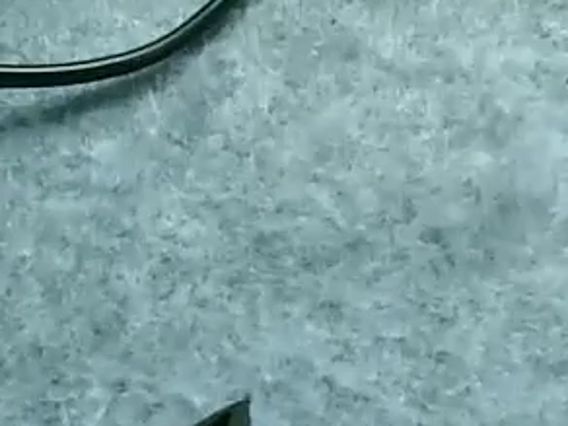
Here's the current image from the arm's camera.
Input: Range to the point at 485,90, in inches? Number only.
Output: 5.9
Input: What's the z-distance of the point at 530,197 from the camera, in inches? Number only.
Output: 5.7
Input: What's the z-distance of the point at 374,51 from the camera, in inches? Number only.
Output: 6.0
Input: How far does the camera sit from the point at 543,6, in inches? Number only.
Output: 6.0
